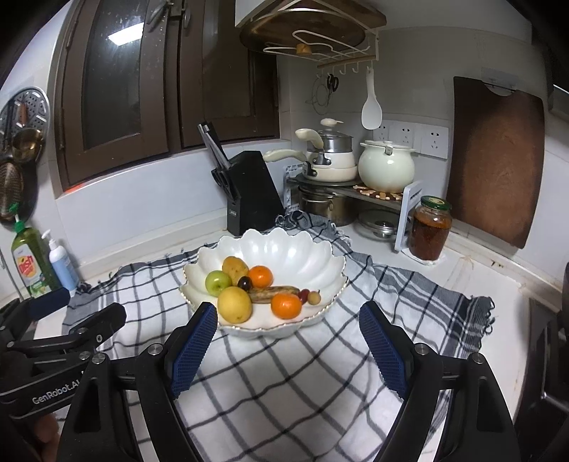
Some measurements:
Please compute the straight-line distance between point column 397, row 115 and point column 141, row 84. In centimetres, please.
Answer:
That's roughly 74.1 centimetres.
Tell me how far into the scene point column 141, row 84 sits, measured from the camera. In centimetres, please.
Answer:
The depth is 37.1 centimetres.
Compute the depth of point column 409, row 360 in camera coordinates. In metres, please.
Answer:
Approximately 0.066 metres.
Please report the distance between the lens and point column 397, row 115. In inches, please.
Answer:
That's 20.3 inches.
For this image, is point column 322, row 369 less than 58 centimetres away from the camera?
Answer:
Yes.
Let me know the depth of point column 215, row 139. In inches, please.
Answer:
I'd estimate 18.0 inches.
